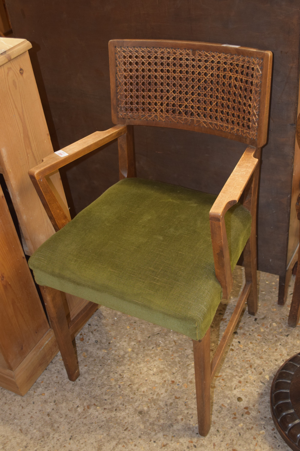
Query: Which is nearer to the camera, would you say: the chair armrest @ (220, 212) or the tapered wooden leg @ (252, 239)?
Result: chair armrest
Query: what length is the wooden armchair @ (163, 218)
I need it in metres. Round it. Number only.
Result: 0.9
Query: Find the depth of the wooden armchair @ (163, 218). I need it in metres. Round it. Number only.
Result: 1.7
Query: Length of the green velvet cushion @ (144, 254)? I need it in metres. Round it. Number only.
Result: 0.5
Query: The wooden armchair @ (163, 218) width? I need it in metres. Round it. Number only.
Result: 0.6
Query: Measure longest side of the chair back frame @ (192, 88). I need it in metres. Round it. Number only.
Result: 0.4
